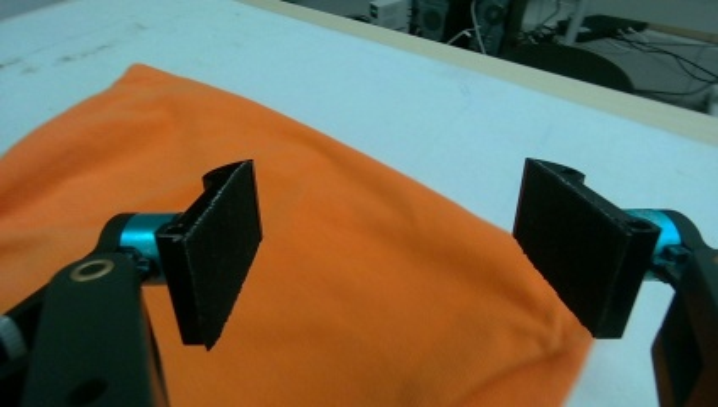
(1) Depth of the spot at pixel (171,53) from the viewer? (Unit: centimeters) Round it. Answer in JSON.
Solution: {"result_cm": 42}
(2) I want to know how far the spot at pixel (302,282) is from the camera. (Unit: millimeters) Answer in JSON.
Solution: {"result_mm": 209}
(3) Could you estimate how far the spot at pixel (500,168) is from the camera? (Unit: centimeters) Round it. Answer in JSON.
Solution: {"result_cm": 27}
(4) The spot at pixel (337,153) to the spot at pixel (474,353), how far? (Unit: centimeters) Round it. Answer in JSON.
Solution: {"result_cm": 17}
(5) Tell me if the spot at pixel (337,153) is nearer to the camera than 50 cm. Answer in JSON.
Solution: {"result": true}
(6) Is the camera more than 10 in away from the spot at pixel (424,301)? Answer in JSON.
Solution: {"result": false}
